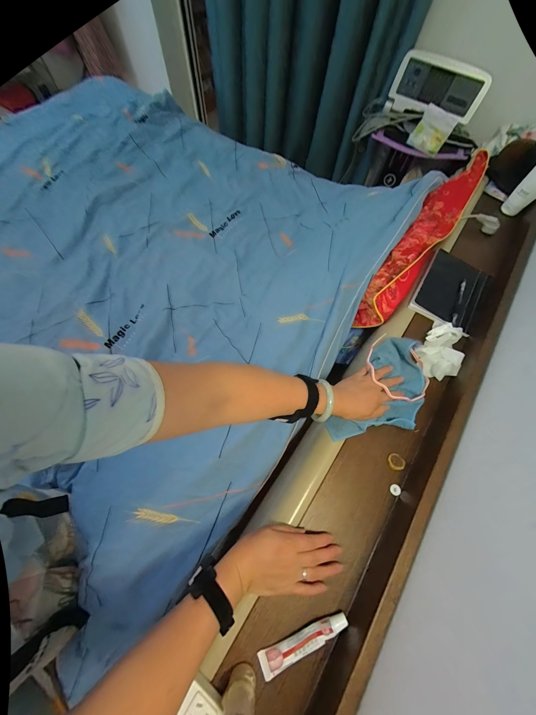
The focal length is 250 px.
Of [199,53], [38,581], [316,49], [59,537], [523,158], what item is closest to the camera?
[38,581]

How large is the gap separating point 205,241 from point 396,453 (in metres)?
0.945

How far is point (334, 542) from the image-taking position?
383 millimetres

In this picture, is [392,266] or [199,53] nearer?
[392,266]

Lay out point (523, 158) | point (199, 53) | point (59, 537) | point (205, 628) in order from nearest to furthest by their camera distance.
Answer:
point (205, 628) → point (59, 537) → point (523, 158) → point (199, 53)

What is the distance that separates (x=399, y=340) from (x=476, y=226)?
464 mm

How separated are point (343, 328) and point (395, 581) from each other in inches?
19.82

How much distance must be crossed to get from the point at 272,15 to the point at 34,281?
1.547m

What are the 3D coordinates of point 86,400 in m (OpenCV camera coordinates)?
(-0.138, 0.033, 0.190)

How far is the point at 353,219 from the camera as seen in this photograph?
767mm

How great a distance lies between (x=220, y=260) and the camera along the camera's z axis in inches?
37.31

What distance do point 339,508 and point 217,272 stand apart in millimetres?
814

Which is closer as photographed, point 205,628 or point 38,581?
point 205,628

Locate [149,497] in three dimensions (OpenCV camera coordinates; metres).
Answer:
(-0.259, 0.306, 0.543)

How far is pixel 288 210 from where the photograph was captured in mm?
1062

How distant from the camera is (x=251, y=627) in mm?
347

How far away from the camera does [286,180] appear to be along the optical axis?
3.695 ft

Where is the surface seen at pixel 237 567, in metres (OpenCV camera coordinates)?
(-0.043, 0.289, 0.344)

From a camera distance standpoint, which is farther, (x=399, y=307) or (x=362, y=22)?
(x=362, y=22)

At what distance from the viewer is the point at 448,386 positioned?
1.622 feet

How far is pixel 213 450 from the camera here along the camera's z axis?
558 millimetres

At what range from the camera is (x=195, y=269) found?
2.999 ft

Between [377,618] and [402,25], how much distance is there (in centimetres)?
176.0
